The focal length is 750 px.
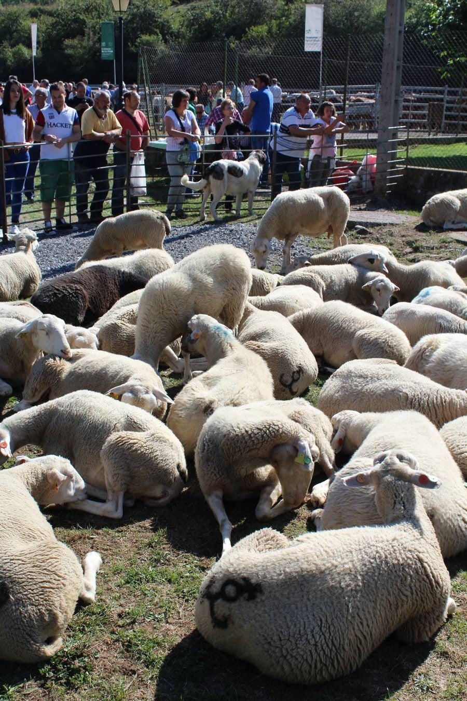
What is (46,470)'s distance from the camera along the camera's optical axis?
3.94 metres

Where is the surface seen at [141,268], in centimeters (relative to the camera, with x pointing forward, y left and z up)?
(777, 95, 85)

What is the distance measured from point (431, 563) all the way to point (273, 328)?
9.76 ft

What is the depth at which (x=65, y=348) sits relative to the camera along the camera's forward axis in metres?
5.41

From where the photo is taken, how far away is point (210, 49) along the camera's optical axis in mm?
33250

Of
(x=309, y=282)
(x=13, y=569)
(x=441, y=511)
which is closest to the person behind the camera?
(x=13, y=569)

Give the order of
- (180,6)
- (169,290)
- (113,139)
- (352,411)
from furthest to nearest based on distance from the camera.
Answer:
(180,6)
(113,139)
(169,290)
(352,411)

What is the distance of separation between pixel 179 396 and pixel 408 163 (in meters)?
12.5

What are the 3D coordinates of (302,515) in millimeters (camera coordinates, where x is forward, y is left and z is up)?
(4078, -375, -895)

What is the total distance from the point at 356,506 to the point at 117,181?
9876 millimetres

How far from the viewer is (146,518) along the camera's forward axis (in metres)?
4.07

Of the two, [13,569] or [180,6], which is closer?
[13,569]

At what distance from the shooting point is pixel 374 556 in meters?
2.97

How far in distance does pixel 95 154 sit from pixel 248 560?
9689 millimetres

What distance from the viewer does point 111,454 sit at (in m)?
4.07

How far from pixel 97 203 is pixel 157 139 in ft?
27.3

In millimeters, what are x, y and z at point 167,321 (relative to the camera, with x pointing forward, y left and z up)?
(6047, 527, 231)

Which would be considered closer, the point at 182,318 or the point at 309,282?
the point at 182,318

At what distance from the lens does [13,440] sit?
4430 mm

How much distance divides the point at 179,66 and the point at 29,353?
23564mm

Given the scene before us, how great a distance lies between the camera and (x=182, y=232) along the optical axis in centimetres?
1157

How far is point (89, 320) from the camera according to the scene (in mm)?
7066

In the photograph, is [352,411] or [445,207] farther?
[445,207]
